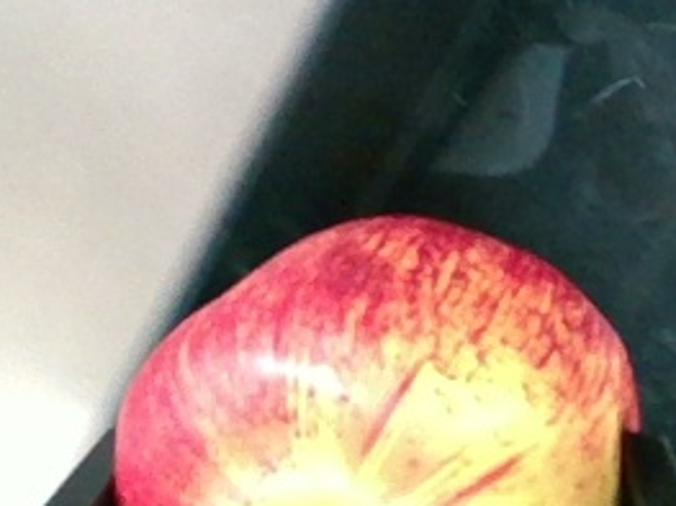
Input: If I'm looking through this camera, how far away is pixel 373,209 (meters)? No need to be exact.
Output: Approx. 0.32m.
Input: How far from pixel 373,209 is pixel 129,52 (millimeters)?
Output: Approx. 104mm.
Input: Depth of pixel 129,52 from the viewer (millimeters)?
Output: Approx. 349mm.
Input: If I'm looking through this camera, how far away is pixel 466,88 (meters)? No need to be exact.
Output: Approx. 0.30m.
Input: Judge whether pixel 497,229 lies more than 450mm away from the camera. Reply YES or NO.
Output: NO.
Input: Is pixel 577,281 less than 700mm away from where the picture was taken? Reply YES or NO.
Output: YES.
